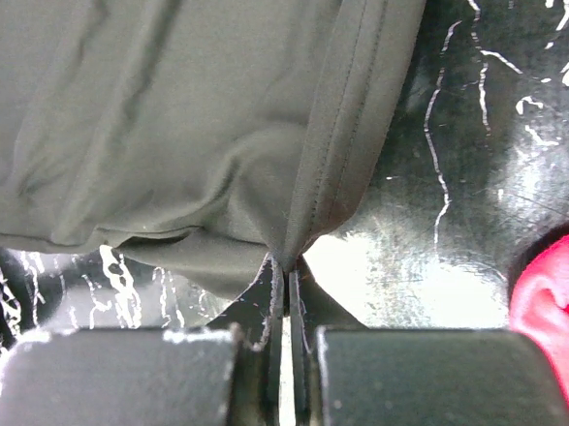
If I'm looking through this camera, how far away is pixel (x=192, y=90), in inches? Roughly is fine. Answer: 8 inches.
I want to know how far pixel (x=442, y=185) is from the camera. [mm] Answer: 172 millimetres.
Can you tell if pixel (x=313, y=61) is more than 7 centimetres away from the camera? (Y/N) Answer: Y.
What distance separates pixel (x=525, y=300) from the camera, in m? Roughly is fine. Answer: 0.16 metres.
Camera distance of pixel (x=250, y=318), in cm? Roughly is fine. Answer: 8 centimetres.
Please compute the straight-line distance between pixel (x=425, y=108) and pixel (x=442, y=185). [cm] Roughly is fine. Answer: 4 centimetres.
